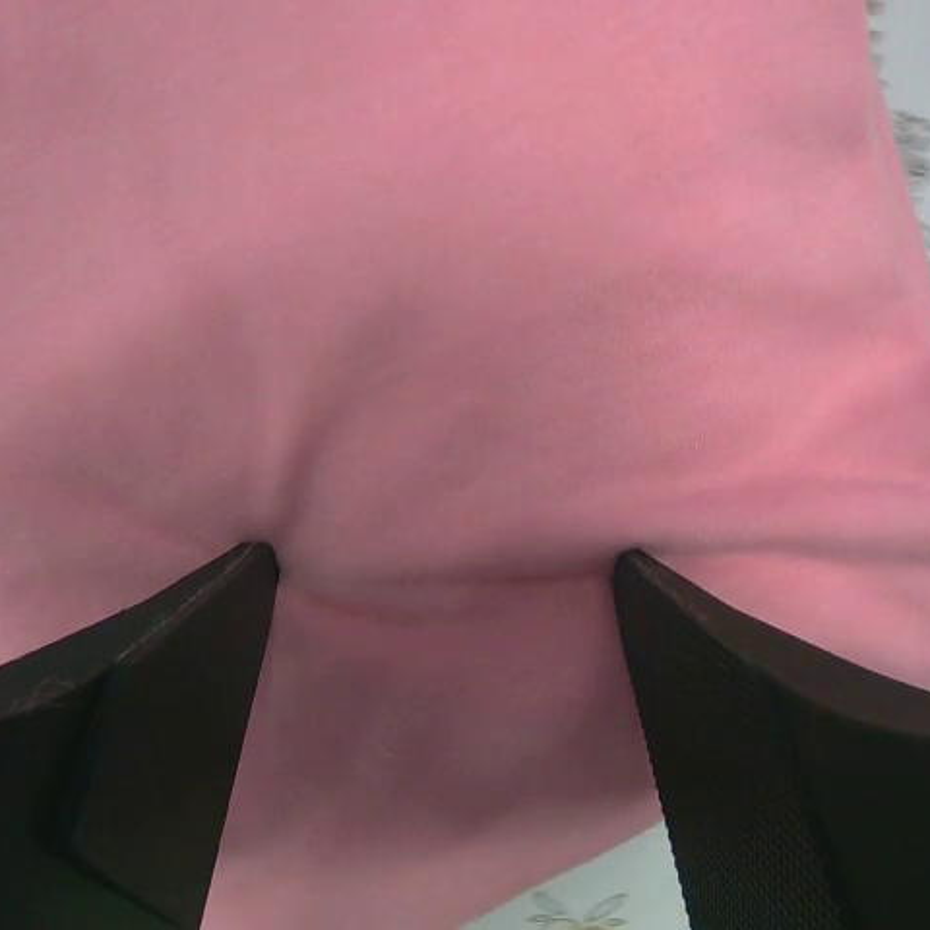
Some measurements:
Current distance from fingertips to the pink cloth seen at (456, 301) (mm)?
51 mm away.
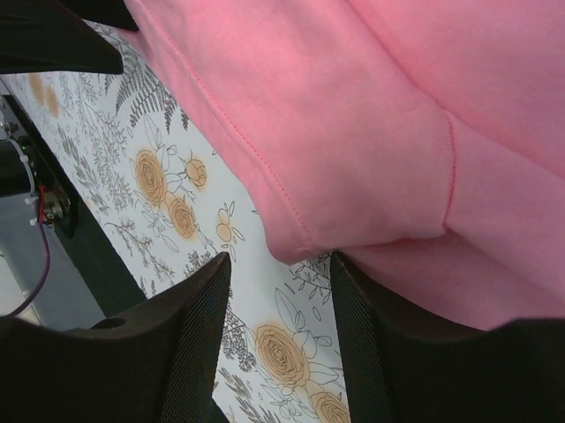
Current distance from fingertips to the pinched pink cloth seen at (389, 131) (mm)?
73 mm away.
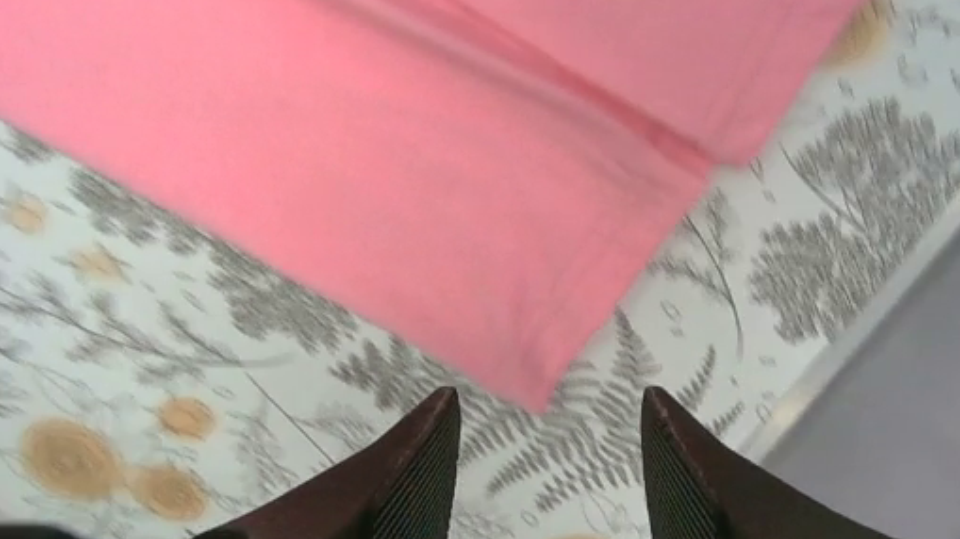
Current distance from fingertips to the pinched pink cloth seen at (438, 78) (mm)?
135 mm away.
